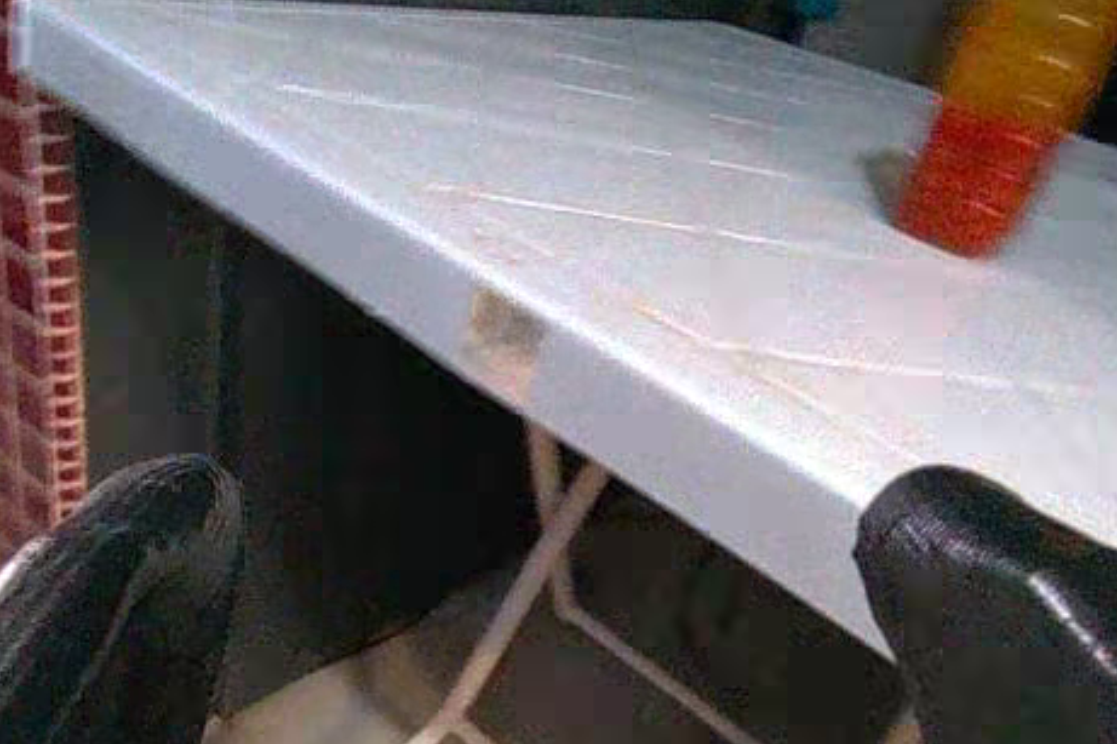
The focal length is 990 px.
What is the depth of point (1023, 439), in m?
0.299
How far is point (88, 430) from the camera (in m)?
0.715
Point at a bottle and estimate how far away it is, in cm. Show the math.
Location: (1033, 54)
Edge pixels: (962, 18), (1103, 82)
Size in the image = √((1103 − 962)² + (82 − 18)²) = 155 px
Actual size ≈ 6.4 cm
Distance = focal length × actual size ÷ size in the image = 990 × 6.4 ÷ 155 = 40.9 cm
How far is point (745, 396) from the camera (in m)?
0.290
